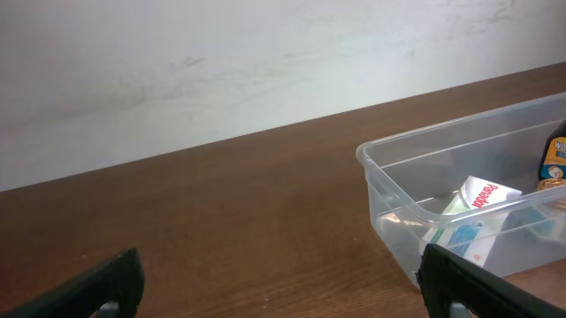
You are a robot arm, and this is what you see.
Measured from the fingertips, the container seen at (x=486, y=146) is 13.5 in away.
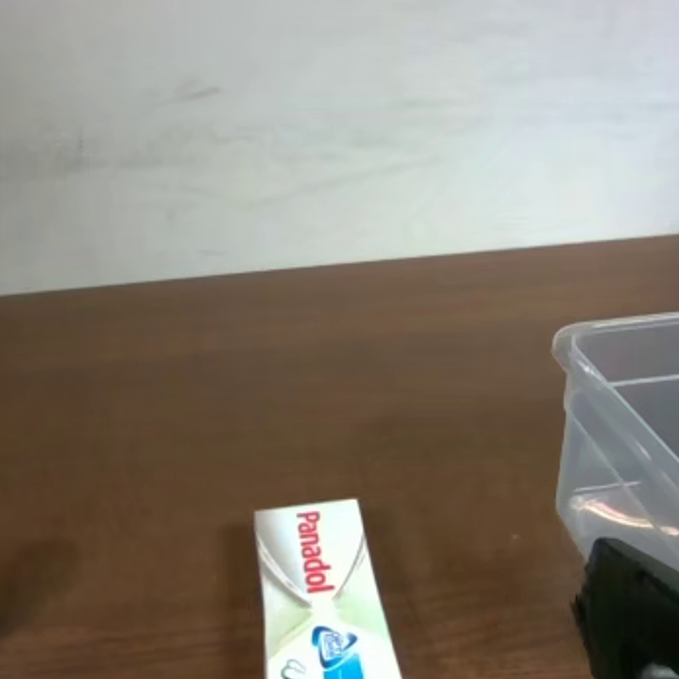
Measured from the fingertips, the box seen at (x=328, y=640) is 6.4 in away.
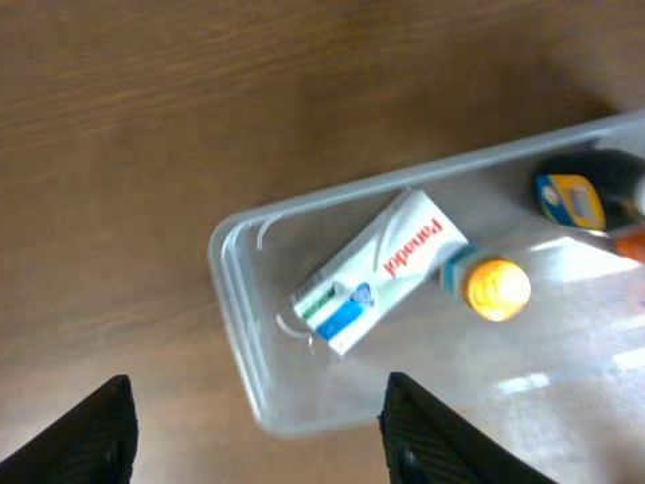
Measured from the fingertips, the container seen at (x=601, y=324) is 14.3 in away.
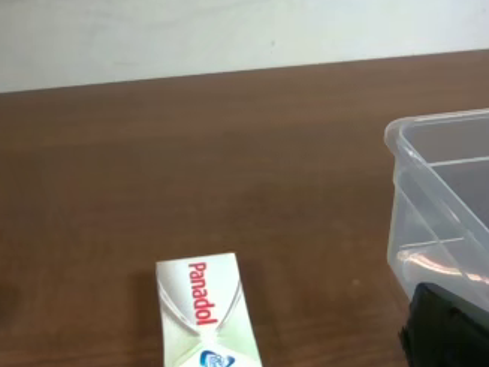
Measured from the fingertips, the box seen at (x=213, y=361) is 6.4 in away.
